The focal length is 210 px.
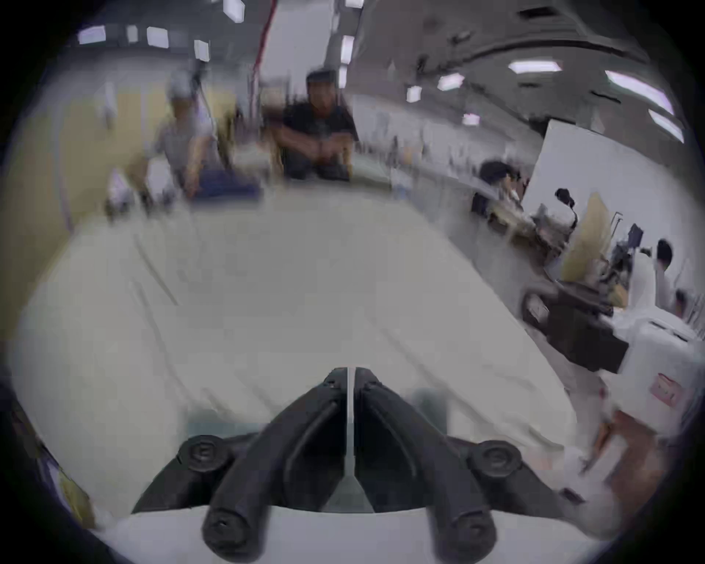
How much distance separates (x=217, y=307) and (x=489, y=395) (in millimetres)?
615

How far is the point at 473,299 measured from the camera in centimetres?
56.0

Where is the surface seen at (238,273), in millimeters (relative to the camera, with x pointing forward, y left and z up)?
(562, 338, 27)

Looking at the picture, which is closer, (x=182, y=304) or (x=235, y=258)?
(x=182, y=304)

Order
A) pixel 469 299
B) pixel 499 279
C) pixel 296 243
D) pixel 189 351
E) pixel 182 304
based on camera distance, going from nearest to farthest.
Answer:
pixel 189 351
pixel 182 304
pixel 469 299
pixel 296 243
pixel 499 279

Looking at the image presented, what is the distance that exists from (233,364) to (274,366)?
0.079 m

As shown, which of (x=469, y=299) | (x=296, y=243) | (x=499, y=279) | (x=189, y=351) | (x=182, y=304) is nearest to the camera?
(x=189, y=351)

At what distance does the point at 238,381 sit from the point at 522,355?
23.96 inches

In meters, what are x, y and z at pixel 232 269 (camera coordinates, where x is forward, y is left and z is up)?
(0.576, 0.370, 0.041)

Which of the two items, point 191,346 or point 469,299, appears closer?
point 191,346

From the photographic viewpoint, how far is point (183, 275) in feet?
1.713

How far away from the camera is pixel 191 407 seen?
232 mm

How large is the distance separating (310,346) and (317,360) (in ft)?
0.119

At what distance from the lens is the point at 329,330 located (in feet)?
1.386

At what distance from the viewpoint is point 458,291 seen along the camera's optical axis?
1.931 ft

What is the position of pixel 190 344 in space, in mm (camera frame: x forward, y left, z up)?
(333, 332, -127)

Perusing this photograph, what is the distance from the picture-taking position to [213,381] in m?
0.283

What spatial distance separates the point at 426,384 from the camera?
0.324m

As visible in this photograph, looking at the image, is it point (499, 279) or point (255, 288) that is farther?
point (499, 279)

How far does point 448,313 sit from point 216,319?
1.838ft

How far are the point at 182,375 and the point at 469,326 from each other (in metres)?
0.632

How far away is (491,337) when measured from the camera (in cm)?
42.6

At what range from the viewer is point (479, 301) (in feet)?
1.820
